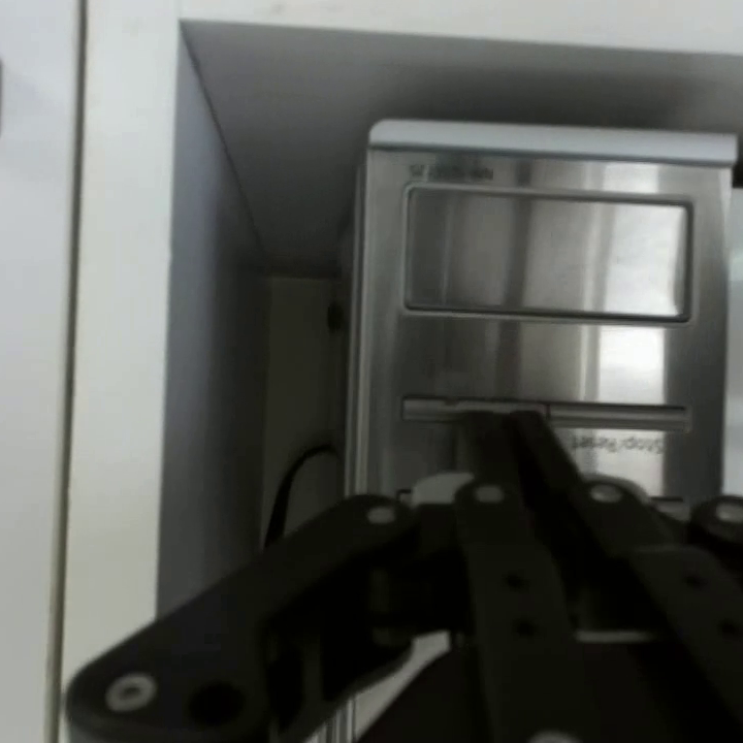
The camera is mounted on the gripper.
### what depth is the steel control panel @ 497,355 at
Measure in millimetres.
It's 175 mm away.

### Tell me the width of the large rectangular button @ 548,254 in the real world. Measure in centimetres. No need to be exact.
About 3 cm, judging by the image.

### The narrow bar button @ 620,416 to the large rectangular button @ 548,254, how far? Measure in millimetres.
Roughly 41 mm.

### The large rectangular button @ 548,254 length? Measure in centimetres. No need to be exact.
That's around 7 cm.

